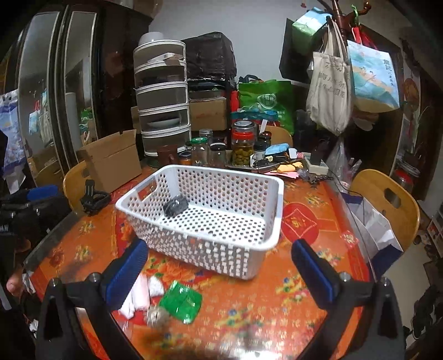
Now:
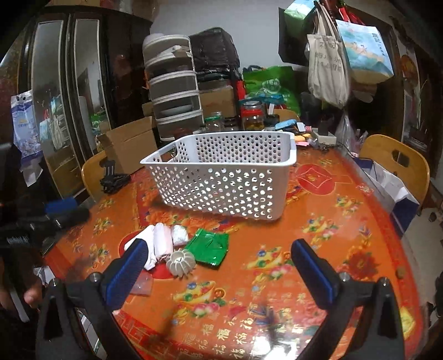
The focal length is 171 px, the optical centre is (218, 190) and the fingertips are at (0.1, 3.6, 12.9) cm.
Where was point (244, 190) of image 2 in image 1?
[220, 258]
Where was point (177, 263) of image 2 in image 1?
[153, 321]
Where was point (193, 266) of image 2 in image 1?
[168, 319]
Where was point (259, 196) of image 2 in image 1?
[235, 263]
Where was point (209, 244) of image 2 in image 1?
[183, 301]
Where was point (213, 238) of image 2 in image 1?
[187, 294]
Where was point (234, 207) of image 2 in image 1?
[209, 265]
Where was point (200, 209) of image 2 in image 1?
[176, 258]
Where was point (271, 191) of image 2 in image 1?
[247, 262]
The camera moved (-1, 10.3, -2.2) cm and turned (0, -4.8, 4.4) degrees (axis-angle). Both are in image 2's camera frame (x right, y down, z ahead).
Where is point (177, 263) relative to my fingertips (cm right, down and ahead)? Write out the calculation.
In image 1: (153, 321)
Lens distortion: too large to triangulate
Estimated depth ≈ 21.7 cm
Right of the camera ≈ -5.7 cm
Down from the camera ≈ 10.2 cm
From the fingertips = (right, down, depth) − fingertips = (-5.7, 10.2, 21.7) − (0.1, 3.6, 12.9) = (-5.8, 6.6, 8.8) cm
Between the fingers? no
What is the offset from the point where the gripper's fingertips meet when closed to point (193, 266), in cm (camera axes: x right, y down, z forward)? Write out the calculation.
In image 1: (168, 319)
Lens distortion: too large to triangulate
Estimated depth ≈ 23.0 cm
Right of the camera ≈ -3.7 cm
Down from the camera ≈ 11.2 cm
From the fingertips = (right, down, depth) − fingertips = (-3.7, 11.2, 23.0) − (0.1, 3.6, 12.9) = (-3.8, 7.6, 10.1) cm
Between the fingers? no
